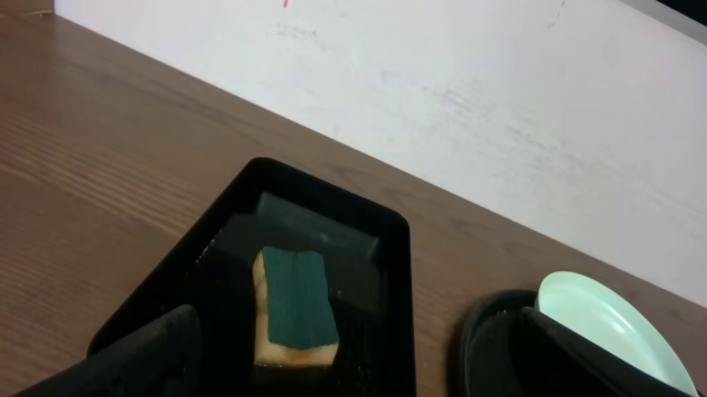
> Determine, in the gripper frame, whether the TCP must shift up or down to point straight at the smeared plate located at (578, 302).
Down.
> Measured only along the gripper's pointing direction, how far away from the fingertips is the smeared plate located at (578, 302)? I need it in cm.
26.5 centimetres.
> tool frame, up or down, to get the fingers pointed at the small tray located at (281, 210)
Down.
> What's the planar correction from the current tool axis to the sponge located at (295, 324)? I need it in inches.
1.6 inches to the left and 4.5 inches down.
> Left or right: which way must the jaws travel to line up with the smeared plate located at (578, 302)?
Right.
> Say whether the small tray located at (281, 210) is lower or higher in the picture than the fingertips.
Higher.
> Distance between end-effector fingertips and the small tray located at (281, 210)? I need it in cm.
31.0 centimetres.
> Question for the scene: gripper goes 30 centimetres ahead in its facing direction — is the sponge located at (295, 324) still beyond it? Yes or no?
No.
